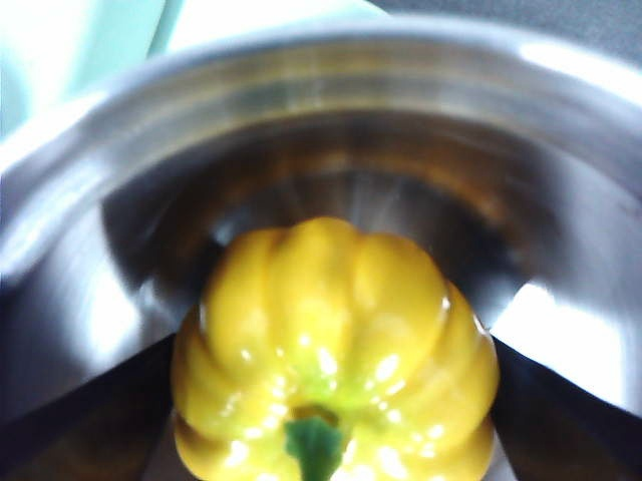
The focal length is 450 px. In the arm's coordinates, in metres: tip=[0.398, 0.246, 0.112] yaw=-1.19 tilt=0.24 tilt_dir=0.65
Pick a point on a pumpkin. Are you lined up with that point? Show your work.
Pumpkin: pixel (334, 350)
Where the gripper would land: (332, 347)
Offset right in the image ≈ 0.002 m
Offset up in the image ≈ 0.016 m
Image right, in the arm's axes = (cos(yaw), sin(yaw)) = (cos(-1.19), sin(-1.19)) = (0.372, -0.928)
Image up, in the arm's axes = (-sin(yaw), cos(yaw)) = (0.928, 0.372)
Move = offset right × image right + offset up × image up = 0.002 × (0.372, -0.928) + 0.016 × (0.928, 0.372) = (0.016, 0.004) m
New position = tip + move = (0.398, 0.246) + (0.016, 0.004) = (0.414, 0.250) m
Length of the move = √(0.016² + 0.004²) = 0.016 m
Lined up (within 0.02 m)? 0.016 < 0.02, so yes
